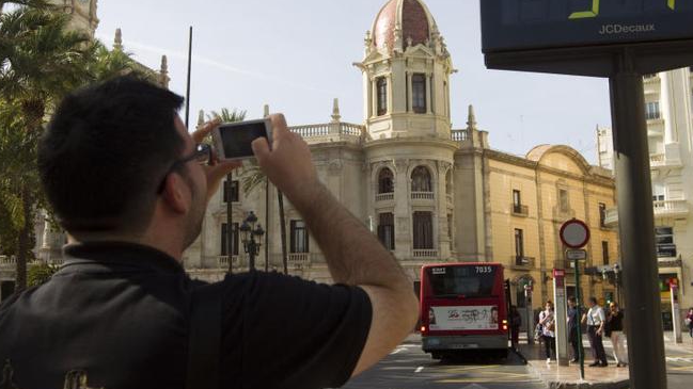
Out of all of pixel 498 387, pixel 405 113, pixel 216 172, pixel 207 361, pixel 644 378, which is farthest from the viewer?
pixel 405 113

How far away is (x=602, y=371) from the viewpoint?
54.7 ft

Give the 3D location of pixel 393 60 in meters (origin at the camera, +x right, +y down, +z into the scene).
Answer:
(2.90, -8.31, 49.81)

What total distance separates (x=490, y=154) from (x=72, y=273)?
168 feet

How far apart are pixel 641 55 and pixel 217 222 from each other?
48.9 meters

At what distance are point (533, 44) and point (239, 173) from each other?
43916mm

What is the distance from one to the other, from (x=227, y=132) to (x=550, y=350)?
21.6 meters

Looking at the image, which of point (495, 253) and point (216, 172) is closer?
point (216, 172)

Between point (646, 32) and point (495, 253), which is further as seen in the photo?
point (495, 253)

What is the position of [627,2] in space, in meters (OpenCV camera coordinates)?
(1.61, -1.10, 4.57)

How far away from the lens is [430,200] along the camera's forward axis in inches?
1902

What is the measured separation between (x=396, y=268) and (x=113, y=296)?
597mm

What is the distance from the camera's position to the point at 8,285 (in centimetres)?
5458

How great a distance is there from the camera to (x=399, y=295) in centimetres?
174

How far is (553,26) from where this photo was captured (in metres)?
4.66

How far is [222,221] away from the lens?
2068 inches

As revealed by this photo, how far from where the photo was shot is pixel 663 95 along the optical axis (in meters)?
48.1

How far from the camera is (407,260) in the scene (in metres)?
47.2

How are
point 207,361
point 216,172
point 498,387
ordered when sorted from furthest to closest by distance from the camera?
1. point 498,387
2. point 216,172
3. point 207,361

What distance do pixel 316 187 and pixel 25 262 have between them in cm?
2429

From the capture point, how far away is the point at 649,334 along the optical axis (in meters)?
4.47

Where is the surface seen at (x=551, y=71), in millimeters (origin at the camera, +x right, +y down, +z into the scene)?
(1255, -752, 4912)

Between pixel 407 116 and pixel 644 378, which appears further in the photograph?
pixel 407 116
